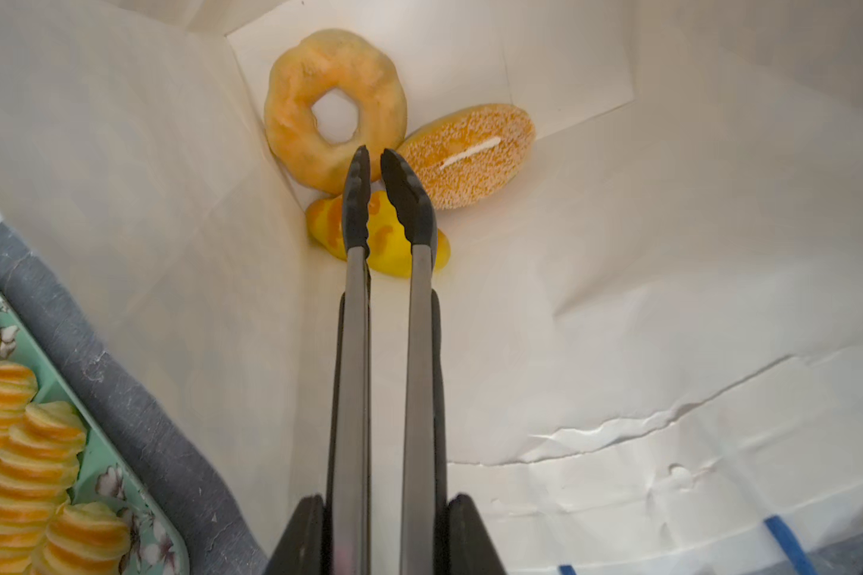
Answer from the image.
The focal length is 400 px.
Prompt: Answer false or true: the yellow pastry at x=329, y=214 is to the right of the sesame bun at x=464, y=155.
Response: false

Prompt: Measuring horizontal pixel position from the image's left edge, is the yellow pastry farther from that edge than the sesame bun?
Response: no

